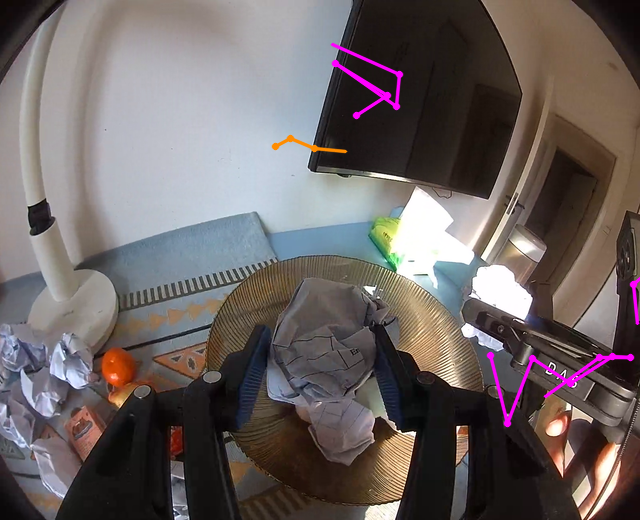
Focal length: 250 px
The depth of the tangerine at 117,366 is 15.8 centimeters.
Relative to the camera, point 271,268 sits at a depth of 26.2 centimeters.
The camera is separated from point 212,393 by 6.7 centimeters.
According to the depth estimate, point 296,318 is 11.2 centimeters from the camera.
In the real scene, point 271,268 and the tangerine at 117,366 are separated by 19.5 centimeters, point to point.
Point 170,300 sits 27.5 centimeters from the camera.
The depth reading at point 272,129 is 33.2 centimeters.
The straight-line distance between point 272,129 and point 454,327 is 37.5 centimeters.
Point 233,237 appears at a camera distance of 38.1 centimeters.
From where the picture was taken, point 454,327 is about 25.7 centimeters away.
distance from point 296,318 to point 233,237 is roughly 30.6 centimeters
